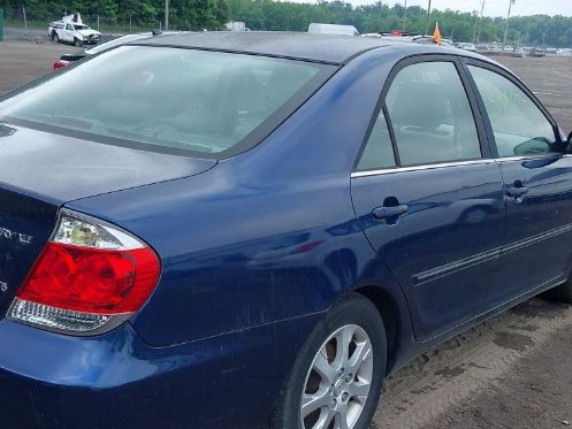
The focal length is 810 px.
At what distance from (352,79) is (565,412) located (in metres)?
1.87

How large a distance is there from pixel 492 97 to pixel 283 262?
2028 millimetres

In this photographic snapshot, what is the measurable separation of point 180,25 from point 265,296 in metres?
74.1

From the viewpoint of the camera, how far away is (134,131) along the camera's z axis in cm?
302

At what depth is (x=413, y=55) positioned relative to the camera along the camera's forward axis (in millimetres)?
3607

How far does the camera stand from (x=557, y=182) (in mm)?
4449

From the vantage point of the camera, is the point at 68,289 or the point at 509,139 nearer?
the point at 68,289

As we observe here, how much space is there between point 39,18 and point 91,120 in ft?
214

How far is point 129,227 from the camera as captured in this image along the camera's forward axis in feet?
7.30

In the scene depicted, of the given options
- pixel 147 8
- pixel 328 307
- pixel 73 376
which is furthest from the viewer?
pixel 147 8

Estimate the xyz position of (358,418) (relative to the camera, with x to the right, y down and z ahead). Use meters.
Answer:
(0.28, 0.80, 3.15)

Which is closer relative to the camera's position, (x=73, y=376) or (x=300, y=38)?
(x=73, y=376)

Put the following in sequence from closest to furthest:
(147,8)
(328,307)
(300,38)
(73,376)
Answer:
1. (73,376)
2. (328,307)
3. (300,38)
4. (147,8)

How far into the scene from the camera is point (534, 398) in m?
3.90

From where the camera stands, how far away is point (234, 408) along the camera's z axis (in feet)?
8.33

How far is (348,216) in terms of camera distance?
2.85 meters

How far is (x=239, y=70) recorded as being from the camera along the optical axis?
333 centimetres

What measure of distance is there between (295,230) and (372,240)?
16.6 inches

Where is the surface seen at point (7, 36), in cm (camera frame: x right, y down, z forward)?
(-1829, -1171, 5245)

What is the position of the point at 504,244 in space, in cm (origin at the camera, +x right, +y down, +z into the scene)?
(104, 14, 390)

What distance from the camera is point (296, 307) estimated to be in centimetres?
263

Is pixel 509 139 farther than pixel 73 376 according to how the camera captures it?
Yes

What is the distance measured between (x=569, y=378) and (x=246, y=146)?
237 centimetres
